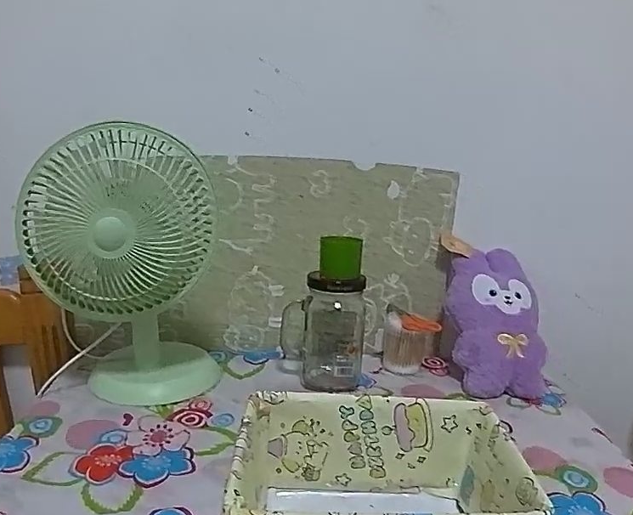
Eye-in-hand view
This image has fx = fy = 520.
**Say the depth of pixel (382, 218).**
roughly 29.5 inches

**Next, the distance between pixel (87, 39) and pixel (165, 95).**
roughly 6.0 inches

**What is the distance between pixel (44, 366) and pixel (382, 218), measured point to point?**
roughly 21.4 inches

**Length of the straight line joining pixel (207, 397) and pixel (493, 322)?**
roughly 14.9 inches

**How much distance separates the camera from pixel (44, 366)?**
roughly 27.5 inches

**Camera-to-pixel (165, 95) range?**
roughly 27.3 inches

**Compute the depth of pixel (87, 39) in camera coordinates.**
roughly 26.2 inches

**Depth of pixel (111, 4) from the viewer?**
roughly 25.9 inches

